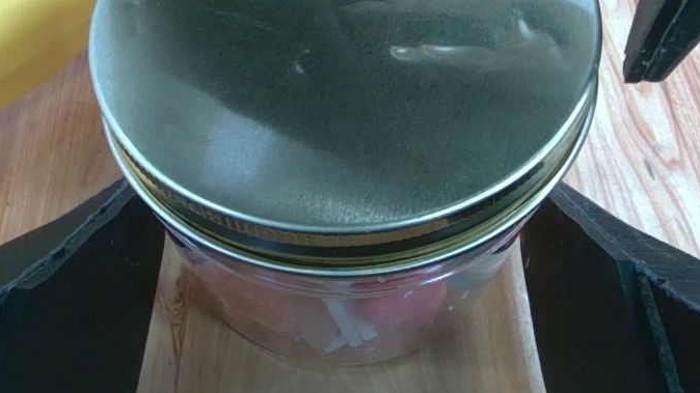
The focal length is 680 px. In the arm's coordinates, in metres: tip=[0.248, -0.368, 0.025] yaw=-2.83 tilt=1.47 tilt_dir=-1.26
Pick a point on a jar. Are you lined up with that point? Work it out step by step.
Jar: at (345, 33)
Spot straight below the gripper: (344, 191)
Offset right in the picture ≈ 0.002 m
Offset up in the picture ≈ -0.002 m
Picture right, in the arm's axes = (cos(yaw), sin(yaw)) = (cos(-2.83), sin(-2.83)) = (-0.952, -0.307)
Picture up, in the arm's axes = (-sin(yaw), cos(yaw)) = (0.307, -0.952)
Move = offset right × picture right + offset up × picture up = 0.002 × (-0.952, -0.307) + (-0.002) × (0.307, -0.952) = (-0.003, 0.001) m
New position = tip + move = (0.248, -0.368) + (-0.003, 0.001) = (0.245, -0.367) m
Distance to move = √((-0.003)² + 0.001²) = 0.003 m
Lined up (within 0.02 m)? 0.003 < 0.02, so yes
